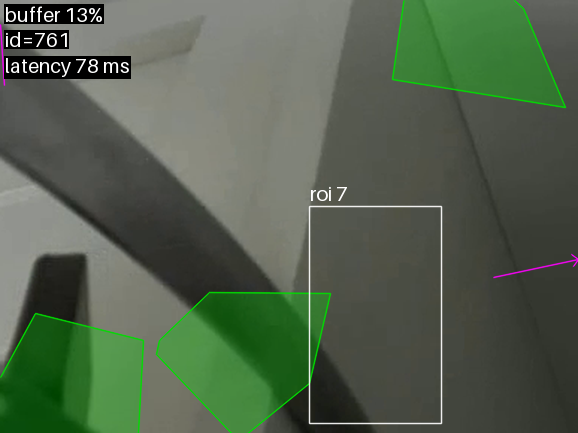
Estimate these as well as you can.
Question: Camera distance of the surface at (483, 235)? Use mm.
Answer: The distance between the lens and the surface at (483, 235) is 360mm.

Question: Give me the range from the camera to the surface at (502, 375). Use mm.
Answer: The surface at (502, 375) appears at a camera distance of 343mm.

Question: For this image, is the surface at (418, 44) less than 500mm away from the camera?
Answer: Yes.

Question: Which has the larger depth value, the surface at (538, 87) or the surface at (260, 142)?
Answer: Given the surface at (538, 87) and the surface at (260, 142), the farther one from the lens is the surface at (538, 87).

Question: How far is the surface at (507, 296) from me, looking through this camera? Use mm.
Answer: The distance between the lens and the surface at (507, 296) is 380mm.

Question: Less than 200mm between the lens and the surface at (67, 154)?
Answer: Yes.

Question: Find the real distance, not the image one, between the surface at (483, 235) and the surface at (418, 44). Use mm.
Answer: The distance from the surface at (483, 235) to the surface at (418, 44) is 71mm.

